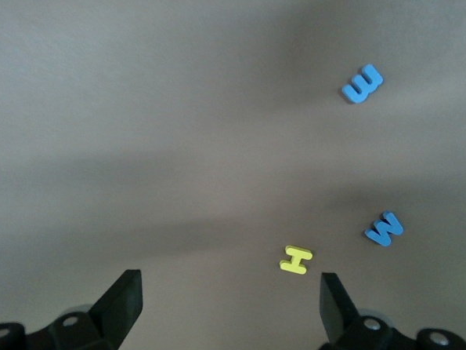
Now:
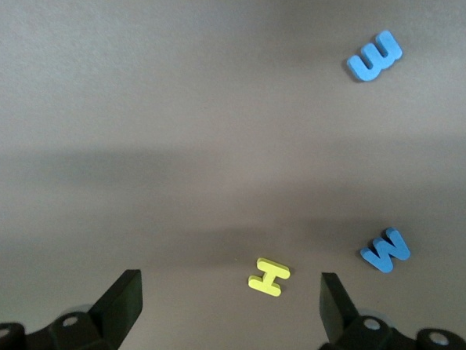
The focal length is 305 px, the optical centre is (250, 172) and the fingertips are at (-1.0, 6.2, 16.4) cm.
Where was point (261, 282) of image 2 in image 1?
[290, 264]
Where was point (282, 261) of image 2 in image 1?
[305, 246]
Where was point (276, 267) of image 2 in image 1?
[301, 251]
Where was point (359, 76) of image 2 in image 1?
[351, 99]
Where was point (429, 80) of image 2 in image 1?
[406, 97]
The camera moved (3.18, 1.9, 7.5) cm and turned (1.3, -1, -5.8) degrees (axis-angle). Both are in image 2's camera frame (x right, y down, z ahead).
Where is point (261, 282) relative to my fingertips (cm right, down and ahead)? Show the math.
Match in image 1: (290, 264)
Lens distortion: small
Corrected for the turn = (290, 264) rotated by (-1.3, 1, 5.8) degrees = (286, 276)
Parallax in x = 286 - 261 = 25 px
Pixels from centre = 286 - 250 = 36 px
Depth = (focal length * move right - pixels from centre * move ahead) / parallax = (305 * 3.18 - 36 * 7.5) / 25 = (969.9 - 270) / 25 = 699.9 / 25 = 28.0 cm
Right of the camera = (x - centre x) * depth / focal length = (261 - 250) * 28.0 / 305 = 1.0 cm
Down from the camera = (y - centre y) * depth / focal length = (282 - 172) * 28.0 / 305 = 10.1 cm
Offset = (right, down, depth) - fingertips = (1.0, 10.1, 28.0) - (-1.0, 6.2, 16.4) = (2.0, 3.9, 11.6) cm
Between the fingers? no
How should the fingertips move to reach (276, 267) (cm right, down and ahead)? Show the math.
Match in image 1: (301, 251)
Lens distortion: small
Corrected for the turn = (301, 251) rotated by (-1.3, 1, 5.8) degrees = (298, 264)
Parallax in x = 298 - 276 = 22 px
Pixels from centre = 298 - 250 = 48 px
Depth = (focal length * move right - pixels from centre * move ahead) / parallax = (305 * 3.18 - 48 * 7.5) / 22 = (969.9 - 360) / 22 = 609.9 / 22 = 27.7 cm
Right of the camera = (x - centre x) * depth / focal length = (276 - 250) * 27.7 / 305 = 2.4 cm
Down from the camera = (y - centre y) * depth / focal length = (267 - 172) * 27.7 / 305 = 8.6 cm
Offset = (right, down, depth) - fingertips = (2.4, 8.6, 27.7) - (-1.0, 6.2, 16.4) = (3.4, 2.4, 11.3) cm
Between the fingers? no
